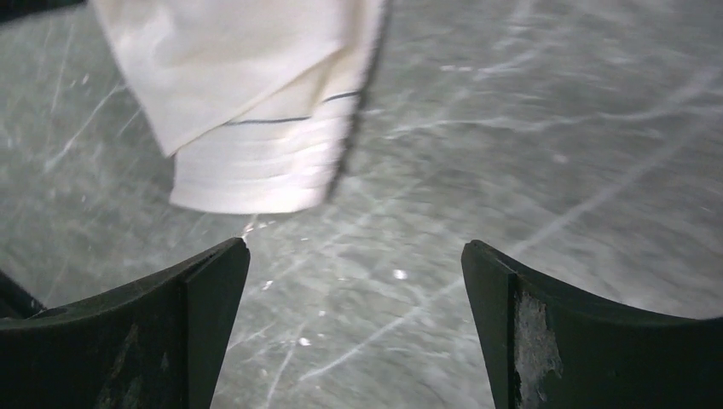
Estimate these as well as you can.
Input: The spot at pixel (144, 261) — depth?
A: 31.4 cm B: 15.6 cm
Output: A
Input: Please verify whether the lens is less than 40 cm from the spot at pixel (470, 383).
A: No B: Yes
Output: B
Input: Distance from camera to the spot at pixel (697, 37): does it exceed 30 cm?
A: Yes B: No
Output: B
Input: Work out how much farther the spot at pixel (218, 17) lies from the camera than the spot at pixel (598, 51) does.
A: 23.2 cm B: 5.2 cm C: 11.0 cm D: 49.1 cm
Output: B
Input: depth from camera for the spot at pixel (640, 210)
A: 11.4 cm B: 22.6 cm
Output: B
